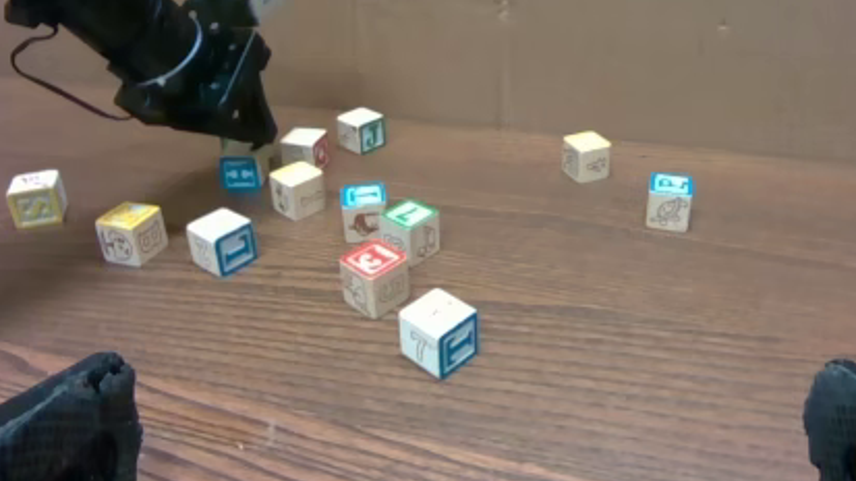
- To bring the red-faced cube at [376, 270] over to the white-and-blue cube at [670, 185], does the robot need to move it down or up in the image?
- Up
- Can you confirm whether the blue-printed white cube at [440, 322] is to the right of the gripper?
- No
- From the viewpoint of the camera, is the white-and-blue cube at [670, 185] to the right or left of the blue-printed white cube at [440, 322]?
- Right
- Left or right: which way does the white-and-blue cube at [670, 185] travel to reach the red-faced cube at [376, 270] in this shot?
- Left
